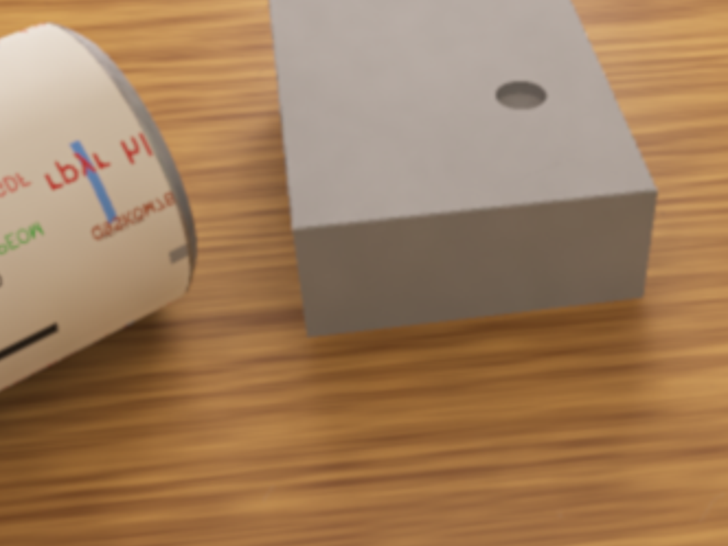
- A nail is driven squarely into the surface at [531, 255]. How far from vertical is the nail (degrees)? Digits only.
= 90
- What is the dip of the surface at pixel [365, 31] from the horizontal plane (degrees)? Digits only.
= 0
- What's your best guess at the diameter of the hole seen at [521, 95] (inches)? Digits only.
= 0.6
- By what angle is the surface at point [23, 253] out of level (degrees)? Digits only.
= 68
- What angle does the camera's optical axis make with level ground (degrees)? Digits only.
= 41
